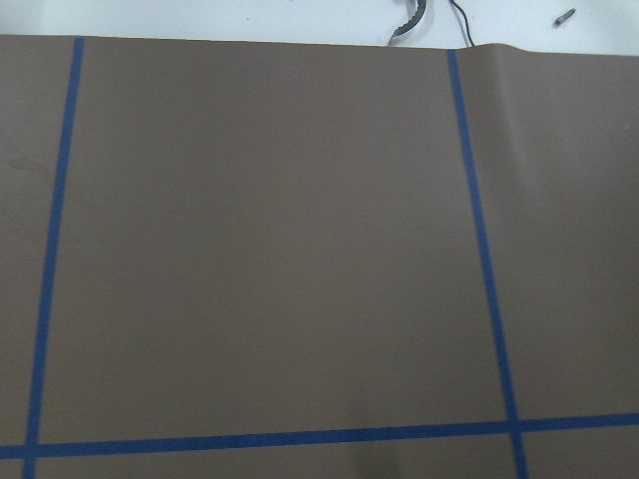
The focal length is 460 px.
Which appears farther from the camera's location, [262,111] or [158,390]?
[262,111]

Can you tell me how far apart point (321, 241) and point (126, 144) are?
0.700 ft

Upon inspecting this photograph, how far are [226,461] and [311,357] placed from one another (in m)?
0.11

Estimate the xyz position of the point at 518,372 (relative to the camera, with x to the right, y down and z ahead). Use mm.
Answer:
(178, 117, 416)

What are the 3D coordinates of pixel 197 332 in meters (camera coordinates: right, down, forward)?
(-0.107, 0.079, 0.404)

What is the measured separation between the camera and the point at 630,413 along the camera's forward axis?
41.3 centimetres

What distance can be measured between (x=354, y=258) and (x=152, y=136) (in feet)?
0.76

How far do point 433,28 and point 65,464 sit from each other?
0.67 m

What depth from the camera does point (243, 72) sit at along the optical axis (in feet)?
1.60

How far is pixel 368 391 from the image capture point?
0.40 m

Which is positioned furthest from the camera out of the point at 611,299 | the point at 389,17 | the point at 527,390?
the point at 389,17

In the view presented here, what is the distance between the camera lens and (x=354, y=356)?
1.343 ft

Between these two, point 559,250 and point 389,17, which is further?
point 389,17

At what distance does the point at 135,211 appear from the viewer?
1.420 ft

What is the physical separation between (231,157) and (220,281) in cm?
12.6

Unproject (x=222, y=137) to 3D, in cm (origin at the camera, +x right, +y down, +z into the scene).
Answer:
(-9.7, -10.5, 46.3)

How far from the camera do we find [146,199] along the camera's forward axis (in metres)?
0.44

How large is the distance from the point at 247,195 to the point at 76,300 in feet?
0.58

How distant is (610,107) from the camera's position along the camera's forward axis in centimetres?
51.4

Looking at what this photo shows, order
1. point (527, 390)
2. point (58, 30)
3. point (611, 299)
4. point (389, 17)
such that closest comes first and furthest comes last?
point (527, 390), point (611, 299), point (58, 30), point (389, 17)

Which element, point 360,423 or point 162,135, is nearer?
point 360,423

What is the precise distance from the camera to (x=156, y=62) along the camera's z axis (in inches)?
18.99

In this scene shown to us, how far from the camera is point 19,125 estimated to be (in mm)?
449
